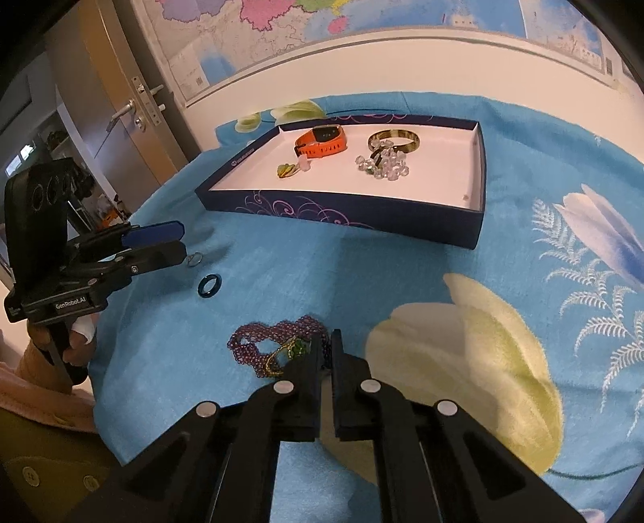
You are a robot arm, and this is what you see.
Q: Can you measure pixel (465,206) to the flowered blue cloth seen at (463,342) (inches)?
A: 4.4in
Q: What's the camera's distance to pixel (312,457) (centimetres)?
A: 9.5cm
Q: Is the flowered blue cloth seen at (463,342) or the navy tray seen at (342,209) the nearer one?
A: the flowered blue cloth
